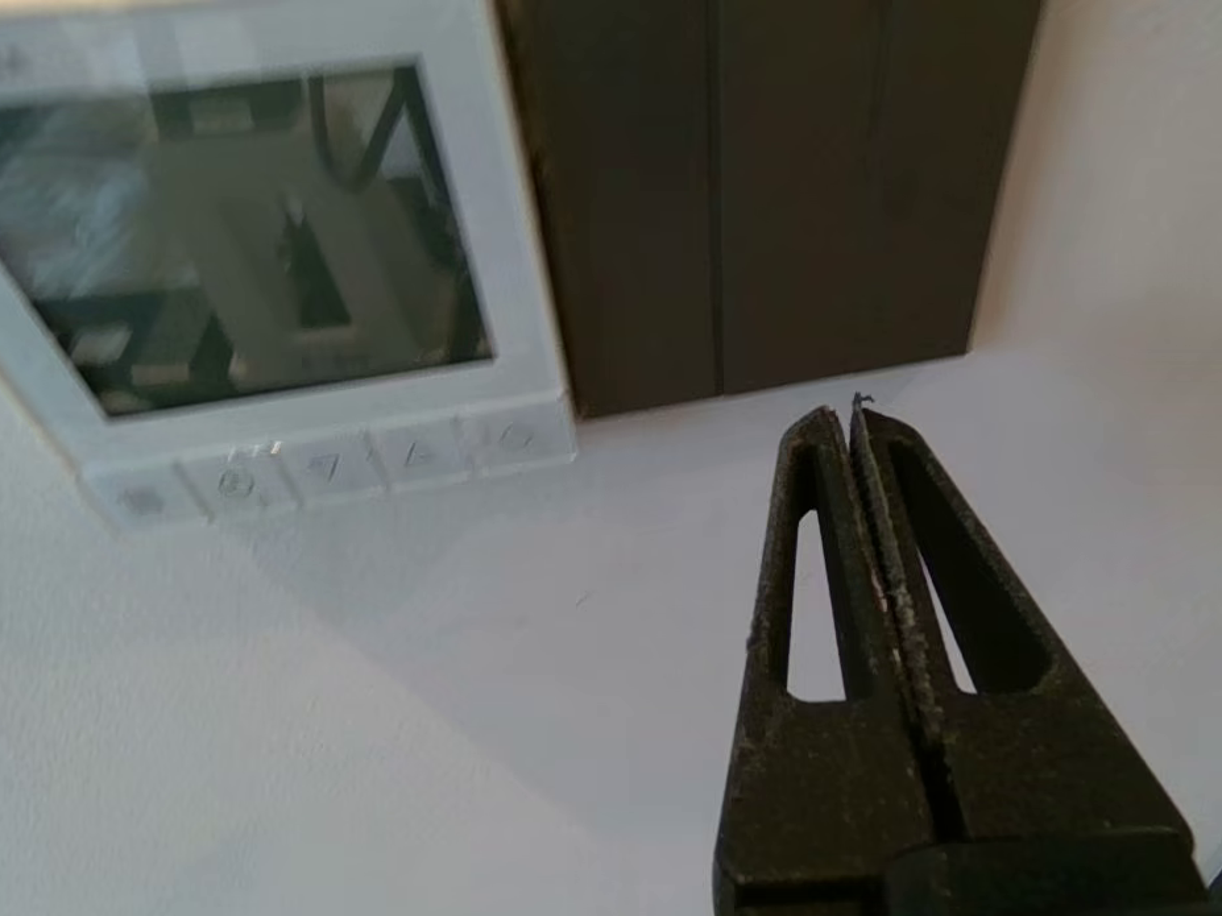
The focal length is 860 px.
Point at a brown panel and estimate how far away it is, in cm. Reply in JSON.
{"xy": [749, 183], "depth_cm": 15.1}
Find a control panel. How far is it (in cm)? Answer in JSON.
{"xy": [216, 252], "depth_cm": 13.2}
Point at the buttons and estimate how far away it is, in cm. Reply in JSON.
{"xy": [327, 463], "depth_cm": 16.2}
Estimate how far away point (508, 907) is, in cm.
32.4
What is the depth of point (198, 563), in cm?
19.2
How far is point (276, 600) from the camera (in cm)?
20.5
